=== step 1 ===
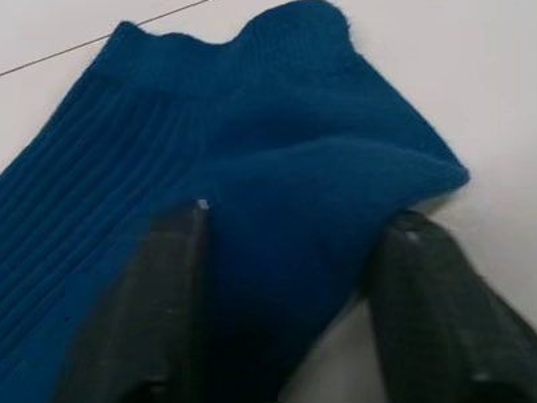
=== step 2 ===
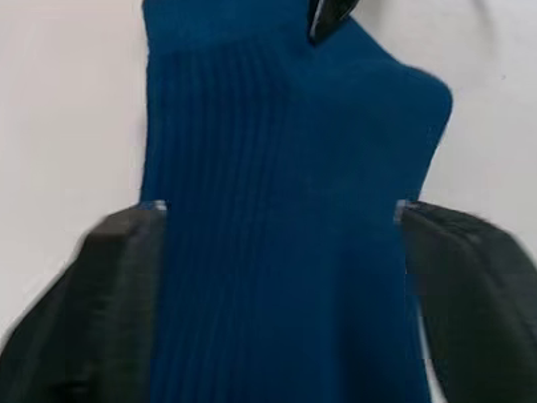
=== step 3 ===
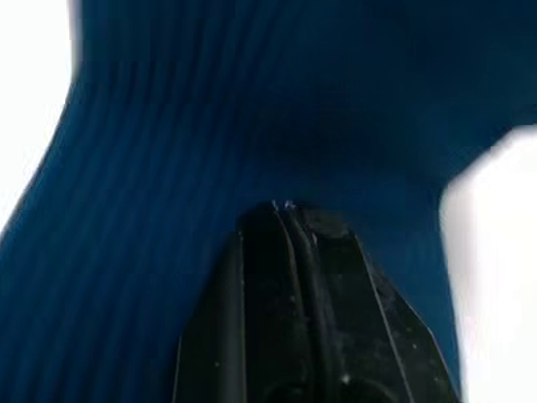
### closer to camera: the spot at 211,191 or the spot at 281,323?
That would be the spot at 281,323.

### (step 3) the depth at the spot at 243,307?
Looks like 6.4cm.

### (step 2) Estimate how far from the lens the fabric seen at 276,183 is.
Estimated at 11.7cm.

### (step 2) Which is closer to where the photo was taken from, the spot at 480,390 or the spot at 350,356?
It's the spot at 480,390.

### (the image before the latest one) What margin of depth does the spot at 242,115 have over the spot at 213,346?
About 3.5cm.

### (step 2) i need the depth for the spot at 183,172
It's about 11.8cm away.

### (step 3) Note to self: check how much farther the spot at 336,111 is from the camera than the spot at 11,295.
Estimated 2.3cm.

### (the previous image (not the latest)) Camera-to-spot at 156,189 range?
11.7cm or so.

